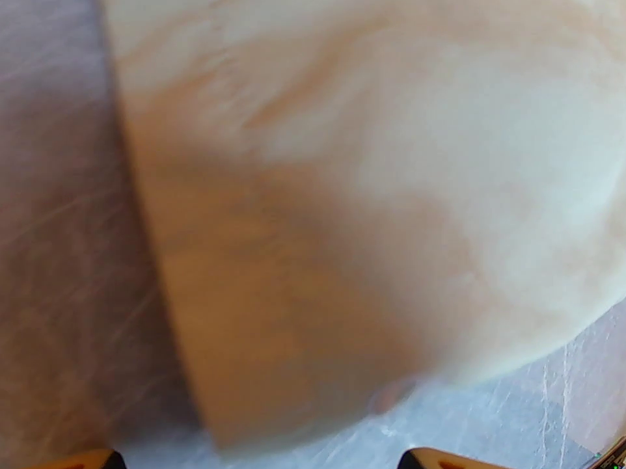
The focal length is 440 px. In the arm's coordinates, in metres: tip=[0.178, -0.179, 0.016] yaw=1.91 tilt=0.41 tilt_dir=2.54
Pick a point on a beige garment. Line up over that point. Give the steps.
Beige garment: pixel (395, 131)
Going straight down, the gripper lands at: (214, 427)
Offset right in the image ~ 0.043 m
Offset up in the image ~ 0.070 m
Image right, in the arm's axes = (cos(yaw), sin(yaw)) = (cos(1.91), sin(1.91)) = (-0.333, 0.943)
Image up, in the arm's axes = (-sin(yaw), cos(yaw)) = (-0.943, -0.333)
Move = offset right * image right + offset up * image up = 0.043 * (-0.333, 0.943) + 0.070 * (-0.943, -0.333) = (-0.080, 0.017) m
New position = tip + move = (0.178, -0.179) + (-0.080, 0.017) = (0.098, -0.162) m
Length of the move = sqrt((-0.080)**2 + 0.017**2) = 0.082 m
Lined up to begin with (within 0.02 m)? 0.082 >= 0.02, so no
